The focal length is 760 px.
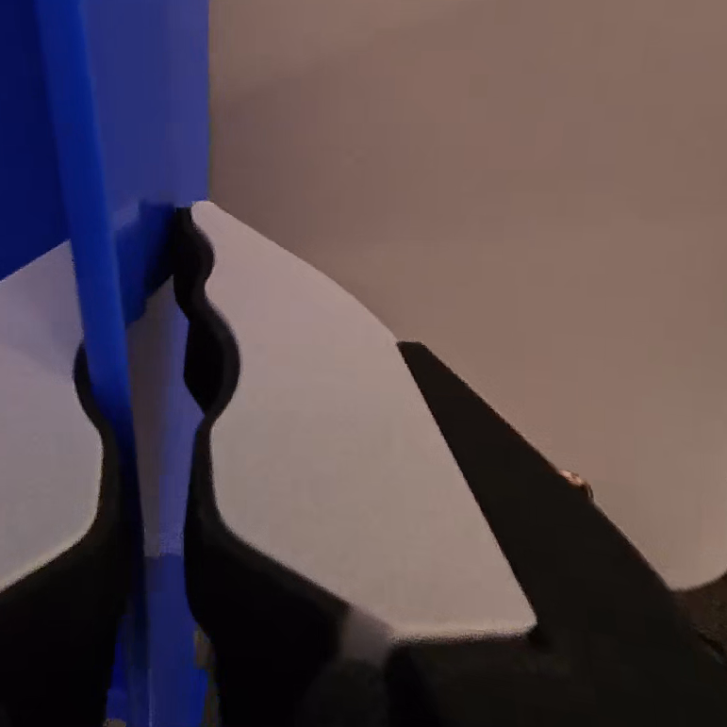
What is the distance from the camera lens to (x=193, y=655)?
199 millimetres

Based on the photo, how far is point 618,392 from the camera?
13.82 inches

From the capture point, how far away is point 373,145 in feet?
0.908

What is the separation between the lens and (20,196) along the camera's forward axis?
0.179 meters

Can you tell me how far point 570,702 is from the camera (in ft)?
0.227
